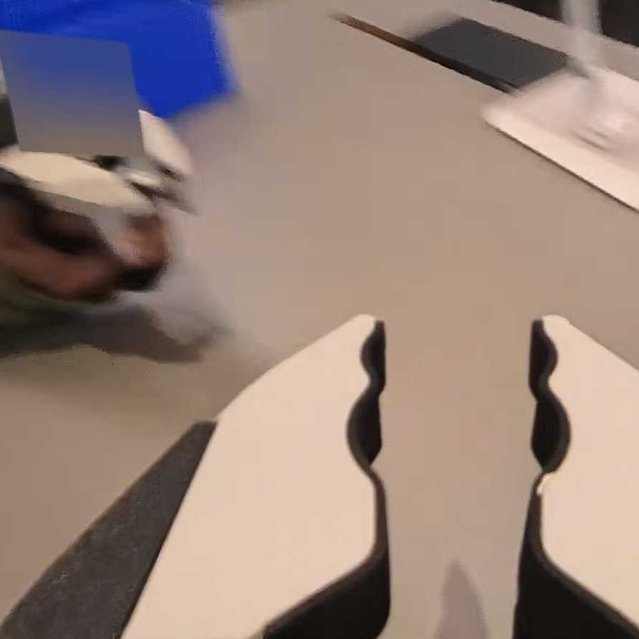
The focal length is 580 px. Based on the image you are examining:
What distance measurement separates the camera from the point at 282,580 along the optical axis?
69 millimetres

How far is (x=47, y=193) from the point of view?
1.102 feet

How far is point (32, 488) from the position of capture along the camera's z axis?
38.9 cm

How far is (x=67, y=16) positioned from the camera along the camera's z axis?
796 millimetres

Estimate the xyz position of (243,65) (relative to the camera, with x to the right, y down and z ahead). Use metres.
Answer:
(-0.076, -0.302, 0.778)

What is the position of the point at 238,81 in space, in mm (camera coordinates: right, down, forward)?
(-77, -270, 745)

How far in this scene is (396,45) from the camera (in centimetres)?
76.5

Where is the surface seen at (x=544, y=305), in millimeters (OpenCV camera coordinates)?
(164, -9, 392)

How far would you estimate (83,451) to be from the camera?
40.1cm

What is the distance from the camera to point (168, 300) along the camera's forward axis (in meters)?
0.489

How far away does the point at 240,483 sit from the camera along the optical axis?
85 mm

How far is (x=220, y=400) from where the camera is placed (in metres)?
0.403
